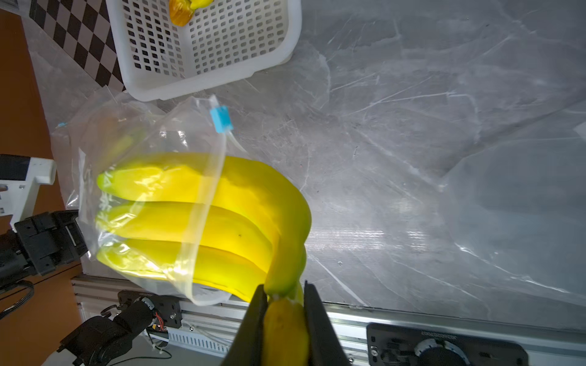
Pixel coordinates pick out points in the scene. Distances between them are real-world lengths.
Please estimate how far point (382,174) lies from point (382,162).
About 1.7 cm.

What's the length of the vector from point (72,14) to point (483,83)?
About 71.1 cm.

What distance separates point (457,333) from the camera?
About 30.0 cm.

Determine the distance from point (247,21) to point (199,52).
About 10.1 cm.

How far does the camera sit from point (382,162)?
About 30.2 cm.

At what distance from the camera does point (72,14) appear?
About 40.5 cm.

